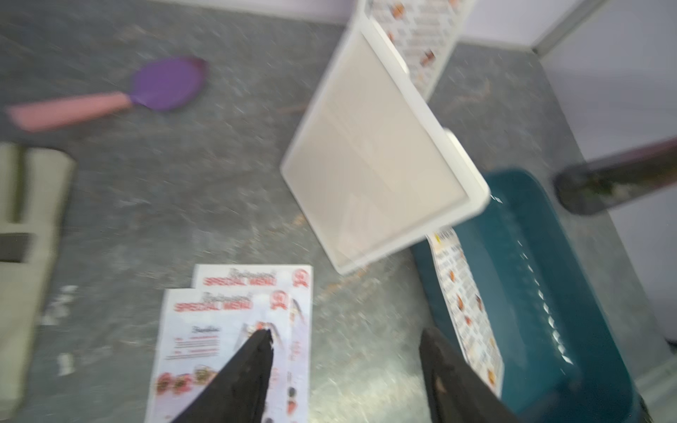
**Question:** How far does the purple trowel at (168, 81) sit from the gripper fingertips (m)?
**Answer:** 0.408

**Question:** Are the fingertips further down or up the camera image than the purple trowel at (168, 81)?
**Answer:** down

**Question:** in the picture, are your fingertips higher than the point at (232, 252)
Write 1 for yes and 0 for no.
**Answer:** 0

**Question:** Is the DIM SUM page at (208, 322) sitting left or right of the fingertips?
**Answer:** left

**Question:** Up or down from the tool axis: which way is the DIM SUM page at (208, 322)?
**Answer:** down

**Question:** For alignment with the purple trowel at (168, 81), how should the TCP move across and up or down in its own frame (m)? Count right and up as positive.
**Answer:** (-0.246, 0.086)

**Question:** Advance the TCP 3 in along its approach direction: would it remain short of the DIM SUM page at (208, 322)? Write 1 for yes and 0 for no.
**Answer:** 1

